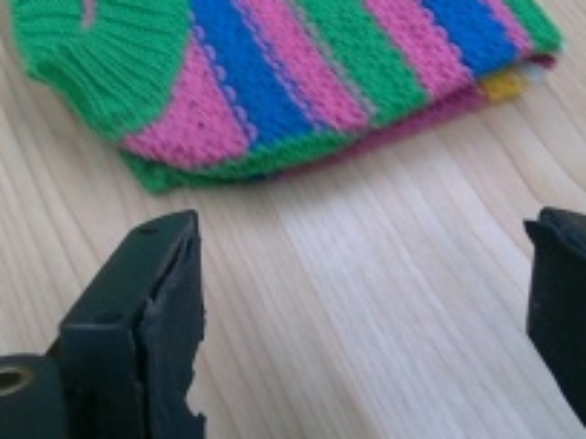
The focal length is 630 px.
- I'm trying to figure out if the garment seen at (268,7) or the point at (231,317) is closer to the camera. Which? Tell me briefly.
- Looks like the point at (231,317).
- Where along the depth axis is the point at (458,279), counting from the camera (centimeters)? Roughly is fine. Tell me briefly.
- Approximately 16 cm.
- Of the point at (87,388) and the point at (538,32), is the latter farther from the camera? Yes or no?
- Yes.
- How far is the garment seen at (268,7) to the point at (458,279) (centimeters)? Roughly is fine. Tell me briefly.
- Roughly 9 cm in a straight line.
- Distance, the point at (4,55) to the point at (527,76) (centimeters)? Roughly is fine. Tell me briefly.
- Around 15 cm, point to point.
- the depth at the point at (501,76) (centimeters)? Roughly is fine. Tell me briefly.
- I'd say 18 cm.
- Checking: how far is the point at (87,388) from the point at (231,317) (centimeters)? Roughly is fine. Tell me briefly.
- Around 7 cm.
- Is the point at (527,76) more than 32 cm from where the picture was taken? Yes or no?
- No.
